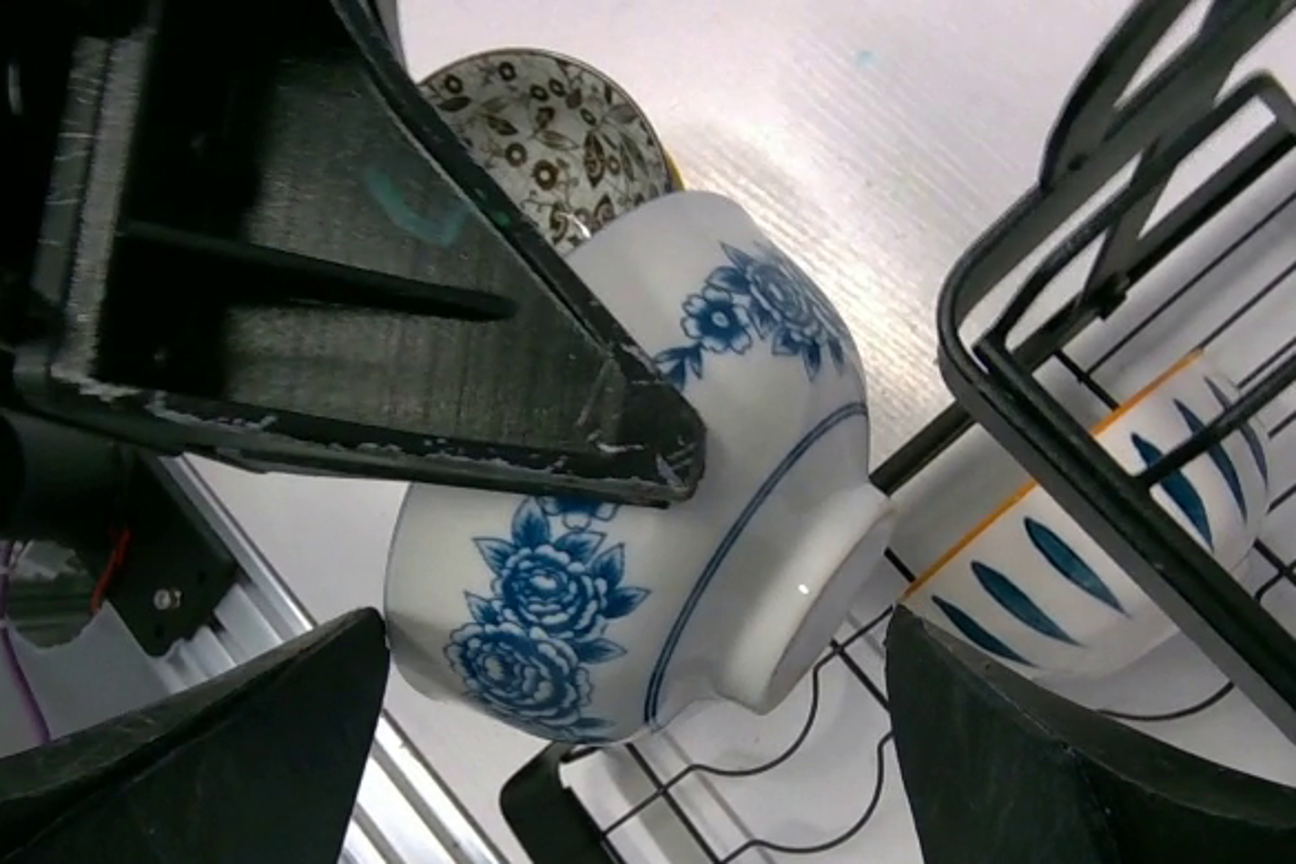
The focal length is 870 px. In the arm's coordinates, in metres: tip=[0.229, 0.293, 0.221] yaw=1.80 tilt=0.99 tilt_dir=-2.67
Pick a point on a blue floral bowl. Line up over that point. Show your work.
Blue floral bowl: pixel (579, 621)
Spot straight below the gripper: (630, 634)
Error right in the image ≈ -0.002 m
Error up in the image ≈ 0.003 m
Image right, in the arm's axes = (cos(yaw), sin(yaw)) = (cos(1.80), sin(1.80)) = (-0.227, 0.974)
Image up, in the arm's axes = (-sin(yaw), cos(yaw)) = (-0.974, -0.227)
Move = error right × image right + error up × image up = -0.002 × (-0.227, 0.974) + 0.003 × (-0.974, -0.227) = (-0.002, -0.003) m
Goal = tip + move = (0.229, 0.293) + (-0.002, -0.003) = (0.227, 0.290) m
Length of the move = √((-0.002)² + (-0.003)²) = 0.004 m
Lined up to begin with (within 0.02 m)? 0.004 < 0.02, so yes
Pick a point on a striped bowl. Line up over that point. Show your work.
Striped bowl: pixel (1026, 588)
Spot straight below the gripper: (630, 634)
Error right in the image ≈ 0.067 m
Error up in the image ≈ 0.008 m
Image right, in the arm's axes = (cos(yaw), sin(yaw)) = (cos(1.80), sin(1.80)) = (-0.227, 0.974)
Image up, in the arm's axes = (-sin(yaw), cos(yaw)) = (-0.974, -0.227)
Move = error right × image right + error up × image up = 0.067 × (-0.227, 0.974) + 0.008 × (-0.974, -0.227) = (-0.023, 0.063) m
Goal = tip + move = (0.229, 0.293) + (-0.023, 0.063) = (0.206, 0.356) m
Length of the move = √((-0.023)² + 0.063²) = 0.067 m
Lined up to begin with (within 0.02 m)? 0.067 ≥ 0.02, so no
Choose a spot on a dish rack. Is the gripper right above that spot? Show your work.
Dish rack: pixel (729, 858)
Spot straight below the gripper: (630, 634)
Error right in the image ≈ -0.037 m (measured in the arm's xy plane; from this camera angle, the point appears right of the landing spot)
Error up in the image ≈ -0.096 m
Image right, in the arm's axes = (cos(yaw), sin(yaw)) = (cos(1.80), sin(1.80)) = (-0.227, 0.974)
Image up, in the arm's axes = (-sin(yaw), cos(yaw)) = (-0.974, -0.227)
Move = error right × image right + error up × image up = -0.037 × (-0.227, 0.974) + (-0.096) × (-0.974, -0.227) = (0.102, -0.014) m
Goal = tip + move = (0.229, 0.293) + (0.102, -0.014) = (0.331, 0.279) m
Length of the move = √(0.102² + (-0.014)²) = 0.103 m
Lined up (within 0.02 m)? 0.103 ≥ 0.02, so no
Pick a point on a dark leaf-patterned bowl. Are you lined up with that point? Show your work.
Dark leaf-patterned bowl: pixel (559, 134)
Spot straight below the gripper: (630, 634)
Error right in the image ≈ -0.093 m
Error up in the image ≈ 0.181 m
Image right, in the arm's axes = (cos(yaw), sin(yaw)) = (cos(1.80), sin(1.80)) = (-0.227, 0.974)
Image up, in the arm's axes = (-sin(yaw), cos(yaw)) = (-0.974, -0.227)
Move = error right × image right + error up × image up = -0.093 × (-0.227, 0.974) + 0.181 × (-0.974, -0.227) = (-0.155, -0.132) m
Goal = tip + move = (0.229, 0.293) + (-0.155, -0.132) = (0.074, 0.161) m
Length of the move = √((-0.155)² + (-0.132)²) = 0.204 m
Lined up (within 0.02 m)? 0.204 ≥ 0.02, so no
